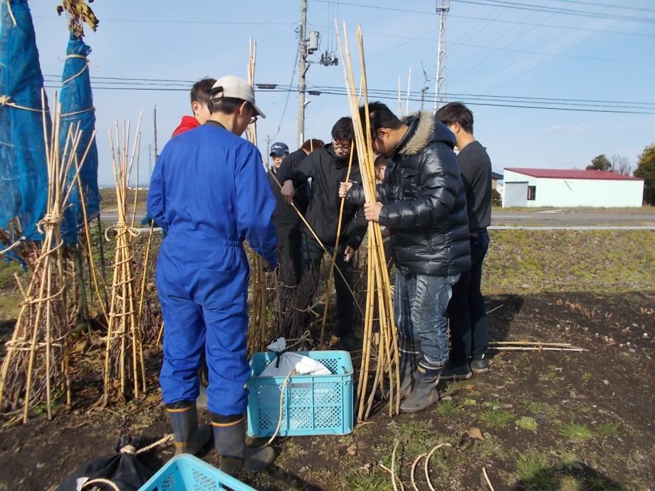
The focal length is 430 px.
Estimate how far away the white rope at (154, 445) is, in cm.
233.8
